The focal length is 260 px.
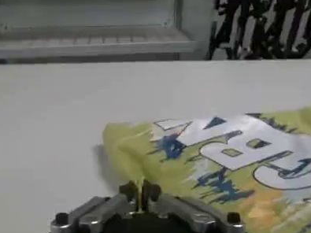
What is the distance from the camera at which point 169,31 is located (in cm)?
121.2

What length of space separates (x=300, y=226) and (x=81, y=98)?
312 mm

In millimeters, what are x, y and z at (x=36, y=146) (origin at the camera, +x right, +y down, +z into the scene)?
(-133, 34, 274)

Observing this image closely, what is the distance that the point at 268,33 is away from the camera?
1242 millimetres

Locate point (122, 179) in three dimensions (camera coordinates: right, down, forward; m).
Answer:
(-0.030, 0.057, 0.232)

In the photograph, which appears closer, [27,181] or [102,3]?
[27,181]

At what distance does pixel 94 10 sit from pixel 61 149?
1.137 meters

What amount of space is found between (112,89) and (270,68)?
33.2 centimetres

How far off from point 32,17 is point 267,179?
1.309m

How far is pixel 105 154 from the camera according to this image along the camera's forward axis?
0.270 m

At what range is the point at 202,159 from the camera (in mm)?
260

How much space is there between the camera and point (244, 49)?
1166 mm

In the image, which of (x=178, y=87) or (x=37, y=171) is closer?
(x=37, y=171)

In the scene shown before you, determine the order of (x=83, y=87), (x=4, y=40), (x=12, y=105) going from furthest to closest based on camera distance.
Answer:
1. (x=4, y=40)
2. (x=83, y=87)
3. (x=12, y=105)

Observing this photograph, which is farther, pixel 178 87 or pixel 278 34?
pixel 278 34

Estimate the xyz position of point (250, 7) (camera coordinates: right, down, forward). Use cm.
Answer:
(37.8, -43.8, 111.4)

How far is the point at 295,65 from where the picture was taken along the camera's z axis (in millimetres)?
580

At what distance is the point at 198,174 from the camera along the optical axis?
243 mm

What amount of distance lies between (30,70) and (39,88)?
112 millimetres

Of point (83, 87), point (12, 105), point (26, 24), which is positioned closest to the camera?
point (12, 105)

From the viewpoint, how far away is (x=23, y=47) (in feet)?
3.097

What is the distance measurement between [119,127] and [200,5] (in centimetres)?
85.2

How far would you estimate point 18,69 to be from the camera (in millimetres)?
513
